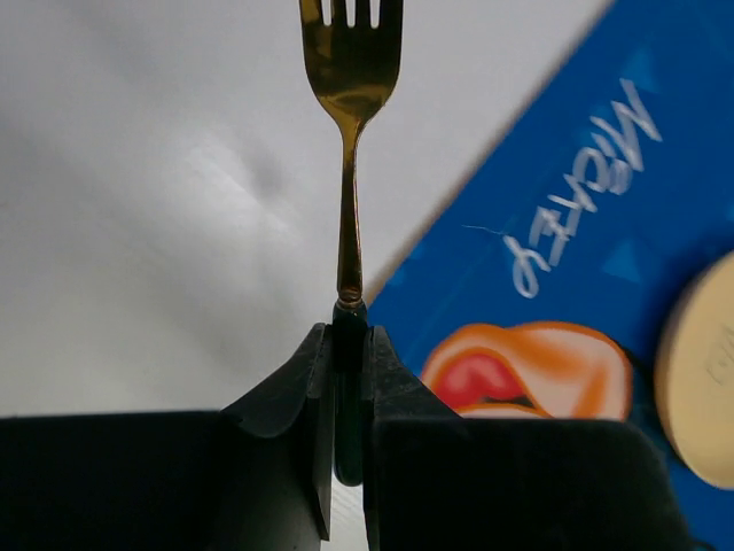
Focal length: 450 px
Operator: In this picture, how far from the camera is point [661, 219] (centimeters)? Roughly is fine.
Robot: 35 centimeters
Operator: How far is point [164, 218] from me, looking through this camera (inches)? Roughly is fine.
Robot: 10 inches
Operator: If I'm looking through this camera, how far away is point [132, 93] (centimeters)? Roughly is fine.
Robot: 23 centimeters
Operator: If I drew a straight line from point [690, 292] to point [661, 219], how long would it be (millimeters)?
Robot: 59 millimeters
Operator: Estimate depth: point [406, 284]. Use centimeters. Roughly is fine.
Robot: 29 centimeters
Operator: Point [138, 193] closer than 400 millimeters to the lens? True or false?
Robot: true
